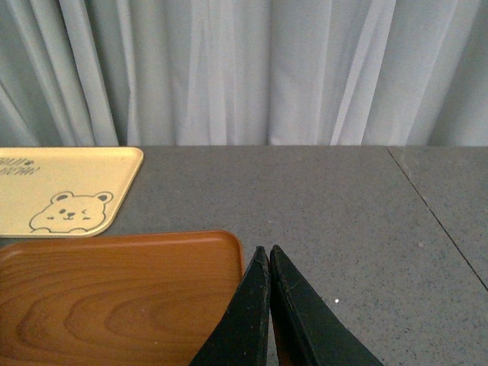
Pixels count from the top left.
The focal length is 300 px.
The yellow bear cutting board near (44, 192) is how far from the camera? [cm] About 48.5 cm
